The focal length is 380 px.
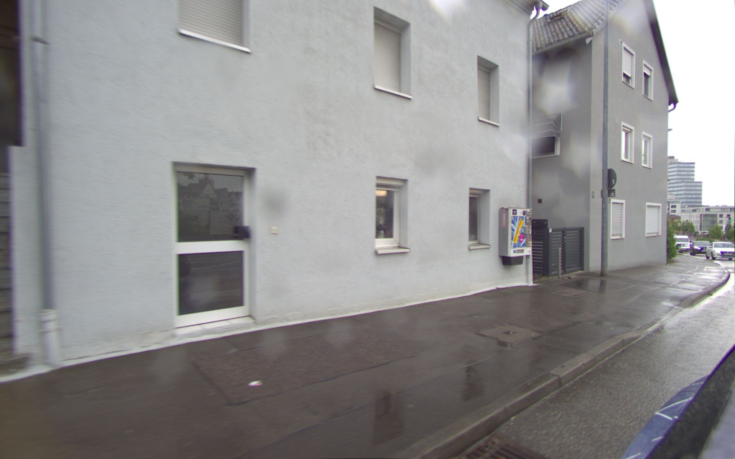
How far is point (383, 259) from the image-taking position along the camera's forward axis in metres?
6.17

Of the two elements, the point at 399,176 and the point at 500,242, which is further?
the point at 500,242

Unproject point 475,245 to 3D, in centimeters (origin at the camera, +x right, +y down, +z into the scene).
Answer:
(243, 43, 819)

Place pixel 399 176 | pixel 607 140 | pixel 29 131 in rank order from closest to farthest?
pixel 29 131, pixel 399 176, pixel 607 140

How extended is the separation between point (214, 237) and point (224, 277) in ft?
1.61

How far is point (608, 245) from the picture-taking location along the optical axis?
36.6ft

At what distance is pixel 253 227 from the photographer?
16.1 ft

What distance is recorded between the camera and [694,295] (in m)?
8.37

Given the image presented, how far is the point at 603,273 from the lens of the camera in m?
11.1

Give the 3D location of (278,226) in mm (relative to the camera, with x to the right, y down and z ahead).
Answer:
(-1108, 18, 4980)

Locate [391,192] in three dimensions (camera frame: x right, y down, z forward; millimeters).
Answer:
(522, -564, 6874)

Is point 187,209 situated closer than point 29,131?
No

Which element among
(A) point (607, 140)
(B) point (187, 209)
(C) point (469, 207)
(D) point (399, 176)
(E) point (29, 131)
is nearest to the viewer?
(E) point (29, 131)

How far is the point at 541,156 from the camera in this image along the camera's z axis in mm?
13197

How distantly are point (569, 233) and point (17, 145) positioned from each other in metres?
13.5

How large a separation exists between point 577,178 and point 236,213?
1141 centimetres

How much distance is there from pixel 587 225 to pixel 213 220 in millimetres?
11579

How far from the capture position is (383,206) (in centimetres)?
647

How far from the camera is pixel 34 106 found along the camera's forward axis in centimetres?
345

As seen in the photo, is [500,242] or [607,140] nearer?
[500,242]

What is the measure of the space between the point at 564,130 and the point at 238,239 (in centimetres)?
1177

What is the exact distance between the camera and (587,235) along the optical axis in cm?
1205

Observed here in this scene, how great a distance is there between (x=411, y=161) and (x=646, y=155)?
1488 centimetres
